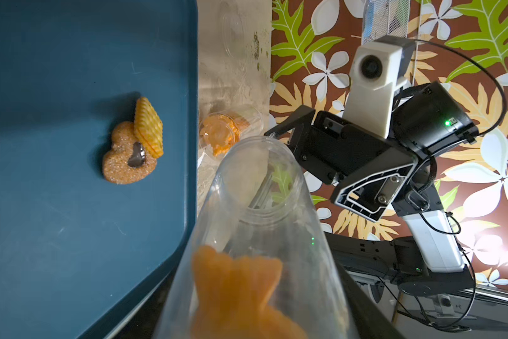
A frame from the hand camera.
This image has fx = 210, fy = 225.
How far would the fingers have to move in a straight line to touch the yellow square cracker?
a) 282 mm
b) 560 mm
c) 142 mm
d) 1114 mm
c
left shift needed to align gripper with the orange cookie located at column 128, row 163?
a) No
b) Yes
b
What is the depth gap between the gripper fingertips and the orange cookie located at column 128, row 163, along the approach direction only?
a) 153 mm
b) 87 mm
b
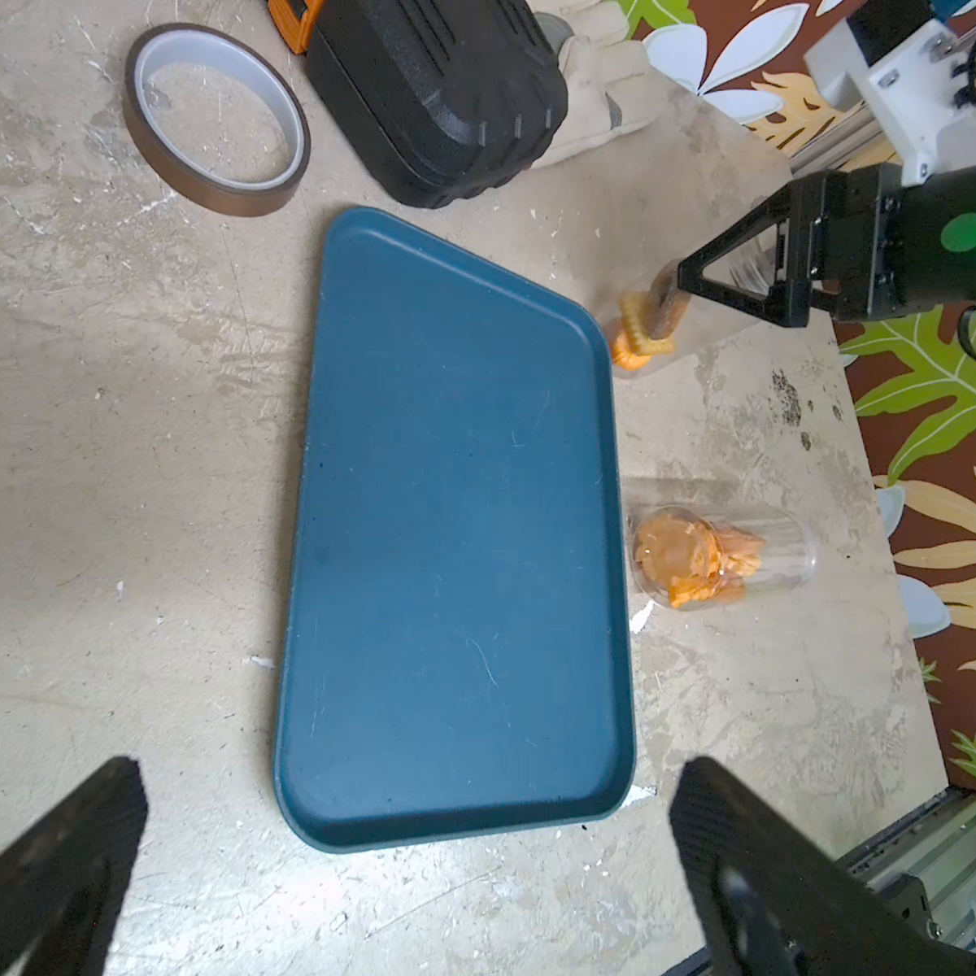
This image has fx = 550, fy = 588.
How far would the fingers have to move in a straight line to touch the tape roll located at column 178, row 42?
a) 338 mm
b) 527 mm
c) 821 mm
a
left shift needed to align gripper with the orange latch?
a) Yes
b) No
a
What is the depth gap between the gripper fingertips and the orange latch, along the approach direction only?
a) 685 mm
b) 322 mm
b
